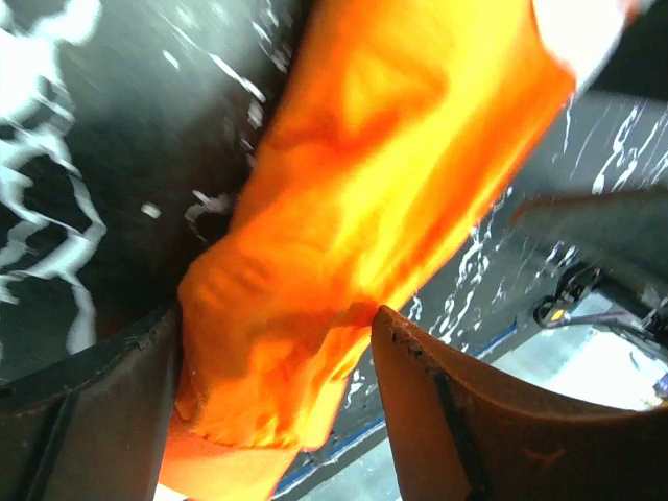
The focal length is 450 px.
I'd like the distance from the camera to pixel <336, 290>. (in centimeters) approx. 12.5 centimeters
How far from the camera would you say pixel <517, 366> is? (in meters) approx. 0.576 meters
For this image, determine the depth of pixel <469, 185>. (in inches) approx. 5.2 inches
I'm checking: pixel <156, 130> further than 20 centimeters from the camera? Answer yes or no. no
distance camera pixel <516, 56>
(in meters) approx. 0.117 meters
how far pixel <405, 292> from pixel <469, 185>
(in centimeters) approx. 3.9 centimeters
